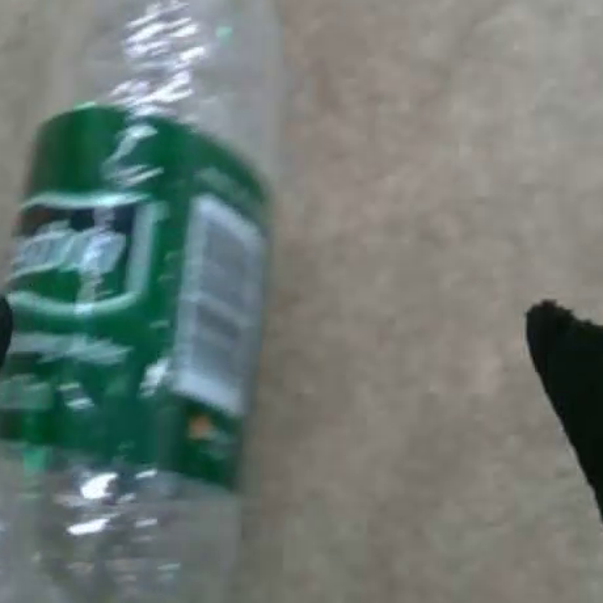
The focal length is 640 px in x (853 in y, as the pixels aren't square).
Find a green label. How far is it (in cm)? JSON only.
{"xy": [135, 285], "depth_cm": 13.8}
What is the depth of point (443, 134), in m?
0.214
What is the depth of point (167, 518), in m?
0.137
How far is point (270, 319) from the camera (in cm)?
19.4
